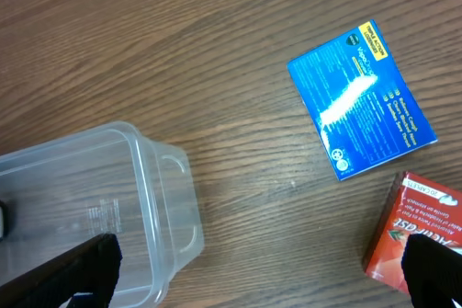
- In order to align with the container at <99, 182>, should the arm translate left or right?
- left
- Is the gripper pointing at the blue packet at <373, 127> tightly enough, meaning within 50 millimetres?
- no
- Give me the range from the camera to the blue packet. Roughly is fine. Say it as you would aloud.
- two hundred forty millimetres
